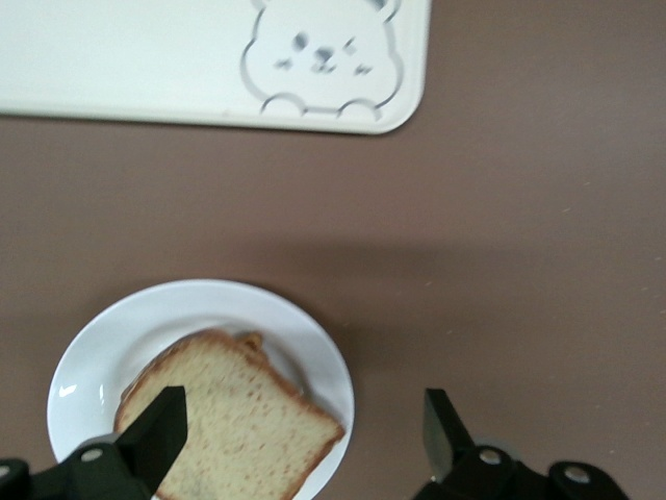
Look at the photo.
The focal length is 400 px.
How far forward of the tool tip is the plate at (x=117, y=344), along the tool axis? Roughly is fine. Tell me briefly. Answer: Close to 13 cm.
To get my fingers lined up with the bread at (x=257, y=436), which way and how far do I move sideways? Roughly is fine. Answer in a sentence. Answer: It comes to 4 cm to the left.
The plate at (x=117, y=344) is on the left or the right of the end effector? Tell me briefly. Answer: Looks like left.
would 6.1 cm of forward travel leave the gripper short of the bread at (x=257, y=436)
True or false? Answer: true
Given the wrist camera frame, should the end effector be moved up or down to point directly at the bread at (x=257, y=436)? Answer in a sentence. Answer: I'd say down.
